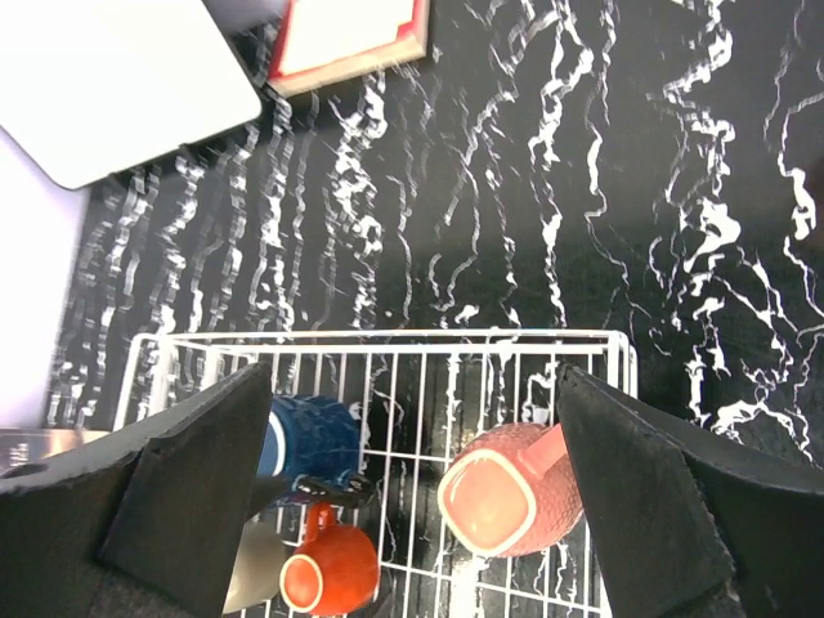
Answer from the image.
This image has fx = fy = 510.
**Question:** which way to nudge the arm for the pink cup seen at (507, 492), left or right
**Answer:** Right.

**Question:** How far forward is the dark blue mug, measured from the fingertips along where the gripper points?
**Answer:** Approx. 93 mm.

**Question:** How far forward is the pink cup seen at (507, 492), measured from the fingertips along where the gripper points?
**Answer:** Approx. 16 mm.

**Question:** Quick one: is the dark blue mug leftward of the tool tip? Return a boolean.
**Answer:** True

**Question:** Along the approach direction, how far must the gripper still advance to reach the orange cup seen at (330, 576)?
**Answer:** Approx. 7 mm.

**Question:** Is the target, the orange cup seen at (330, 576), left or right of where the fingers are?
**Answer:** Left.

